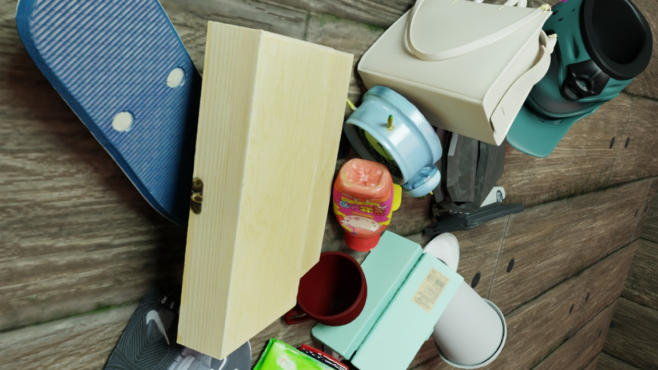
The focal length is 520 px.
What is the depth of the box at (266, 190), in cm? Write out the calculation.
Opposite edges: (268, 31), (221, 359)
Actual span ~ 31.0 cm
Apparent span = sqrt((268 - 221)**2 + (359 - 31)**2) = 331 px
Distance = focal length * actual span / apparent span = 520 * 31.0 / 331 = 48.7 cm
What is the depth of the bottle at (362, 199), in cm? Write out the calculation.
Opposite edges: (366, 160), (366, 252)
Actual span ~ 11.3 cm
Apparent span = 252 - 160 = 92 px
Distance = focal length * actual span / apparent span = 520 * 11.3 / 92 = 63.9 cm
